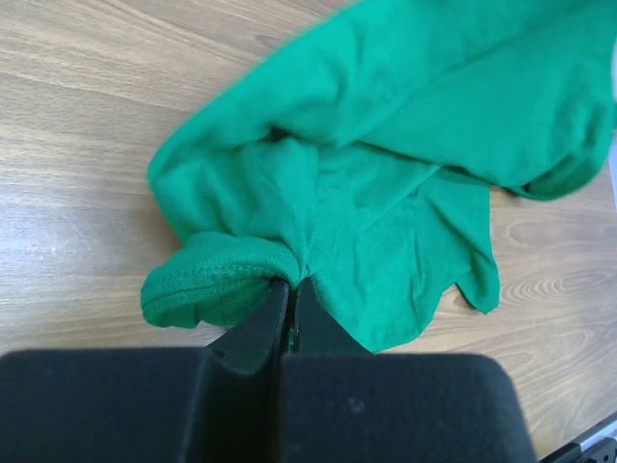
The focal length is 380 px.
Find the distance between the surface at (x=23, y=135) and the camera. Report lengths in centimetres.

19.1 cm or so.

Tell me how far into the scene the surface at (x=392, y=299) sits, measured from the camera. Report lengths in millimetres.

The depth is 308 mm.

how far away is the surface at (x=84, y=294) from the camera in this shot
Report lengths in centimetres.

Its depth is about 19.7 cm.

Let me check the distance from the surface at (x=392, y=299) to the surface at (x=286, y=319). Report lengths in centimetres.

Straight line: 21.9 cm.

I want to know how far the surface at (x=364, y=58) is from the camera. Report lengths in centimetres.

Maybe 27.3 cm.

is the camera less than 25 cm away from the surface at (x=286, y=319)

yes

